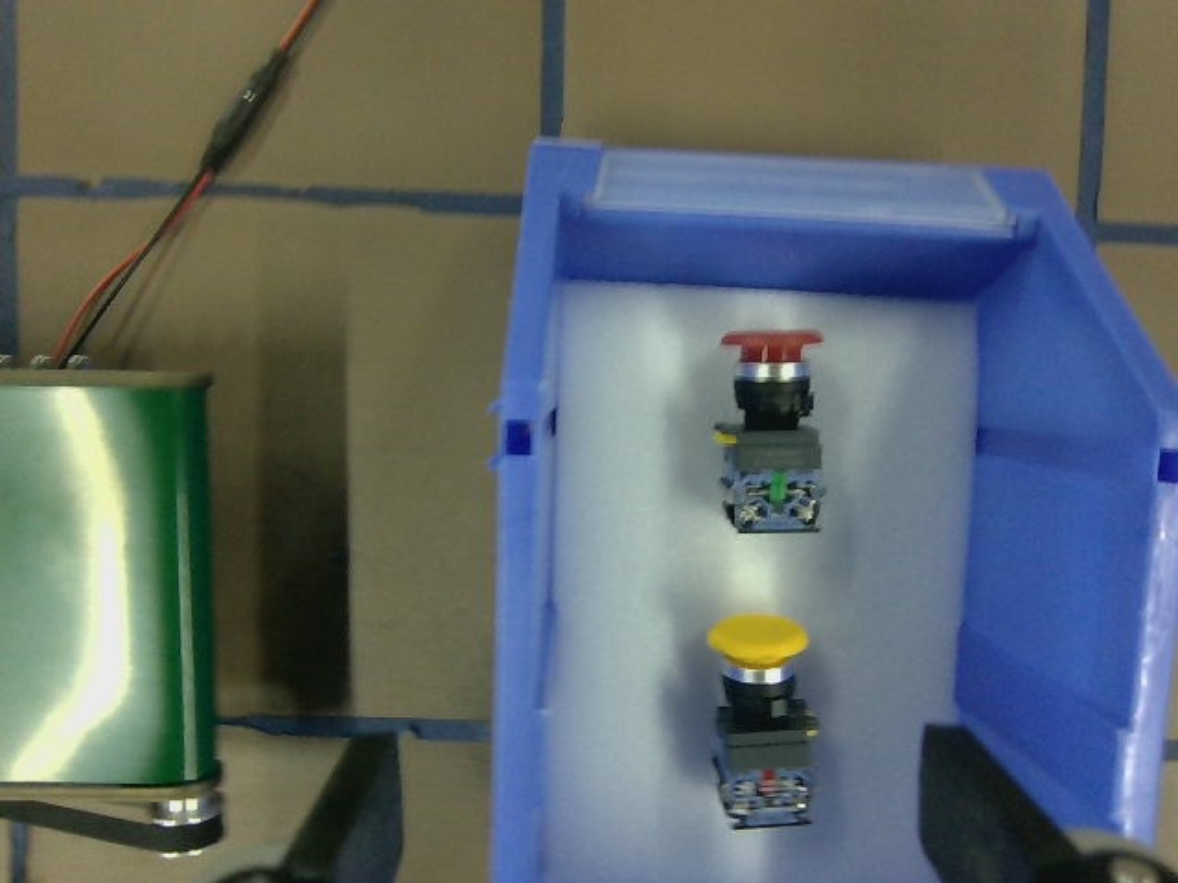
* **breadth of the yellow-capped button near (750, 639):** 39 mm
